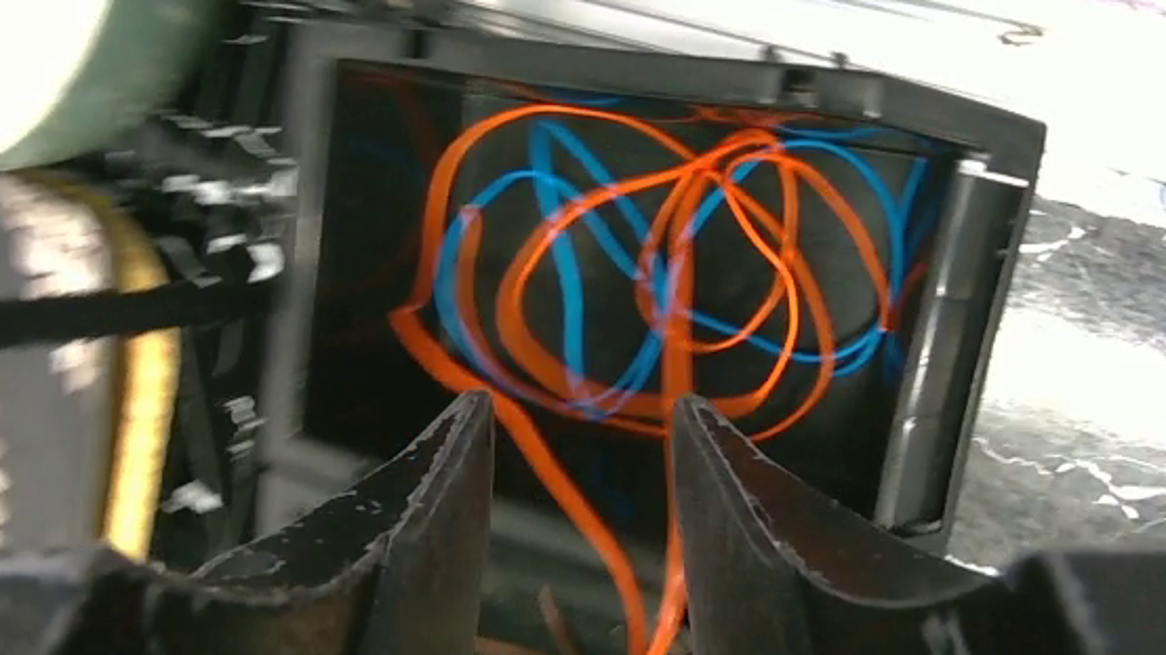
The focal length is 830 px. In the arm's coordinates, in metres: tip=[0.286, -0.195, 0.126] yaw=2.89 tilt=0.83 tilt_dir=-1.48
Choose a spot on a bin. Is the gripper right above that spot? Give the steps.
Bin: pixel (962, 361)
Going straight down, the gripper lands at: (714, 332)
Gap right in the picture: about 0.069 m
Gap up in the picture: about 0.000 m
Picture right, in the arm's axes = (cos(yaw), sin(yaw)) = (cos(2.89), sin(2.89)) = (-0.969, 0.249)
Picture up, in the arm's axes = (-sin(yaw), cos(yaw)) = (-0.249, -0.969)
Move = gap right * picture right + gap up * picture up = 0.069 * (-0.969, 0.249) + 0.000 * (-0.249, -0.969) = (-0.067, 0.017) m
Goal = tip + move = (0.286, -0.195) + (-0.067, 0.017) = (0.219, -0.178) m
Length of the move = sqrt((-0.067)^2 + 0.017^2) = 0.069 m
Lined up (within 0.02 m)? 0.069 >= 0.02, so no
